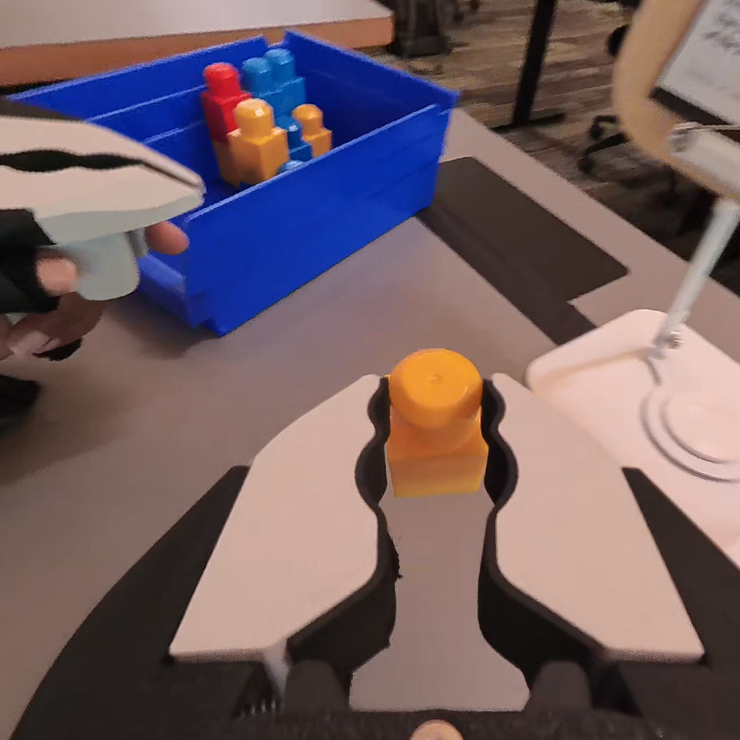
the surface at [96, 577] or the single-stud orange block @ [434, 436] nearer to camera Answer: single-stud orange block @ [434, 436]
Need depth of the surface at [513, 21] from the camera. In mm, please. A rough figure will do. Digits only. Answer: 3603
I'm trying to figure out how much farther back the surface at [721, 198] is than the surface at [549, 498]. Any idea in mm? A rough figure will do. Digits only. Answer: 177
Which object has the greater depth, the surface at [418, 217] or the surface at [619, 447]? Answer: surface at [418, 217]
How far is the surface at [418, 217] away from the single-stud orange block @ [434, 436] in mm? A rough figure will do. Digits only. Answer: 399
